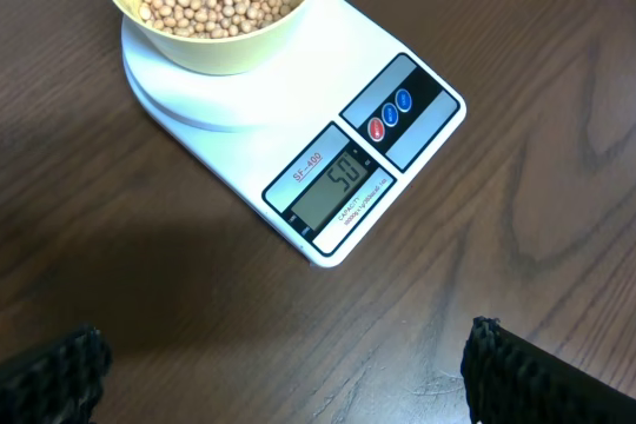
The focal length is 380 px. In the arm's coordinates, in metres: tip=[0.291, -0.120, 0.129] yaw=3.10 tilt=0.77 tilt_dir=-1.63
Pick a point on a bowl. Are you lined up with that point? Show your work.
Bowl: pixel (224, 57)
Spot straight below the gripper: (281, 341)
Offset right in the image ≈ -0.035 m
Offset up in the image ≈ 0.149 m
Image right, in the arm's axes = (cos(yaw), sin(yaw)) = (cos(3.10), sin(3.10)) = (-0.999, 0.042)
Image up, in the arm's axes = (-sin(yaw), cos(yaw)) = (-0.042, -0.999)
Move = offset right * image right + offset up * image up = -0.035 * (-0.999, 0.042) + 0.149 * (-0.042, -0.999) = (0.029, -0.150) m
Goal = tip + move = (0.291, -0.120) + (0.029, -0.150) = (0.320, -0.270) m
Length of the move = sqrt(0.029^2 + (-0.150)^2) = 0.153 m
Lined up (within 0.02 m)? 0.153 >= 0.02, so no
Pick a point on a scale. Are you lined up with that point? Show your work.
Scale: pixel (316, 130)
Spot straight below the gripper: (281, 341)
Offset right in the image ≈ 0.019 m
Offset up in the image ≈ 0.125 m
Image right, in the arm's axes = (cos(yaw), sin(yaw)) = (cos(3.10), sin(3.10)) = (-0.999, 0.042)
Image up, in the arm's axes = (-sin(yaw), cos(yaw)) = (-0.042, -0.999)
Move = offset right * image right + offset up * image up = 0.019 * (-0.999, 0.042) + 0.125 * (-0.042, -0.999) = (-0.024, -0.124) m
Goal = tip + move = (0.291, -0.120) + (-0.024, -0.124) = (0.267, -0.244) m
Length of the move = sqrt((-0.024)^2 + (-0.124)^2) = 0.126 m
Lined up (within 0.02 m)? 0.126 >= 0.02, so no
